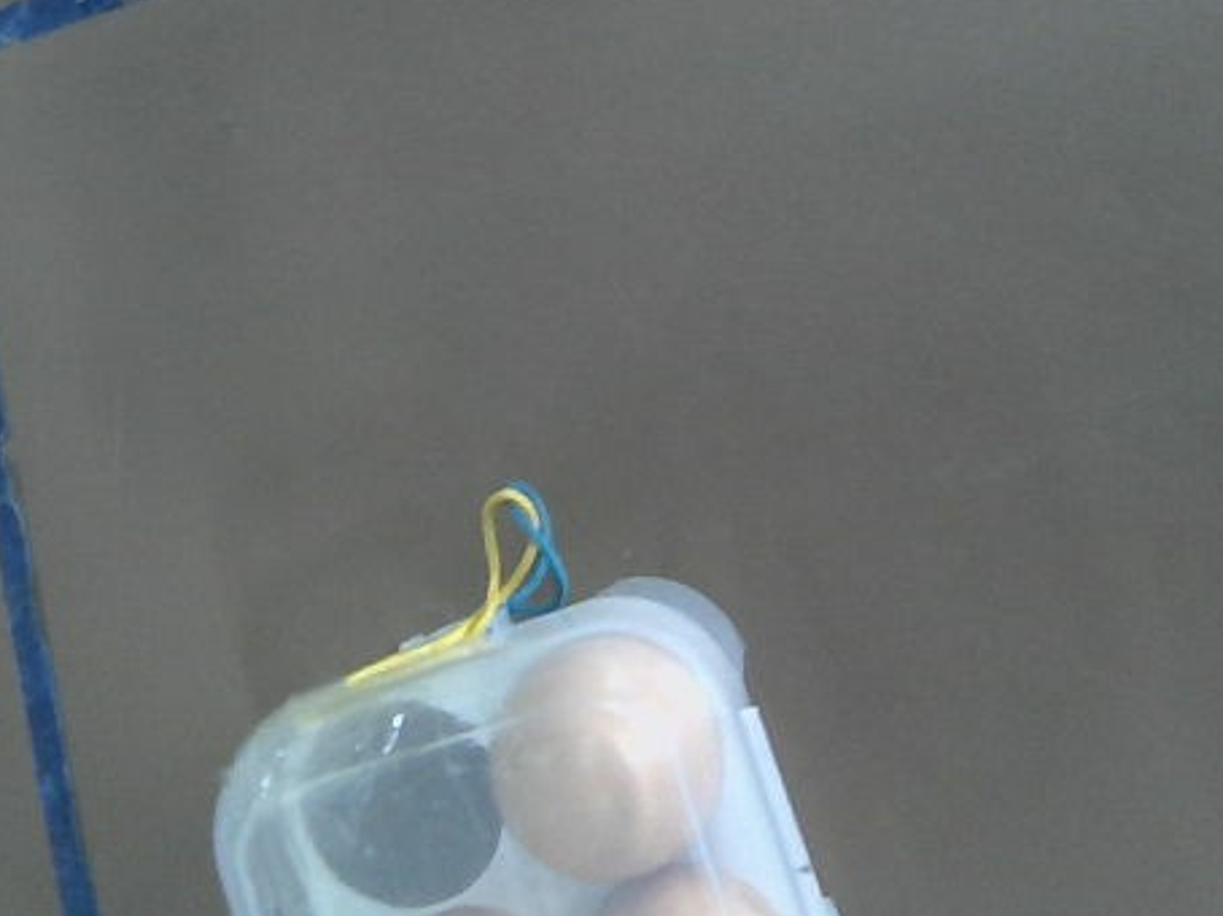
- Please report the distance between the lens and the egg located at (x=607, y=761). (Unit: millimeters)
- 214mm
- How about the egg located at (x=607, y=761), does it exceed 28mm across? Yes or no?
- yes
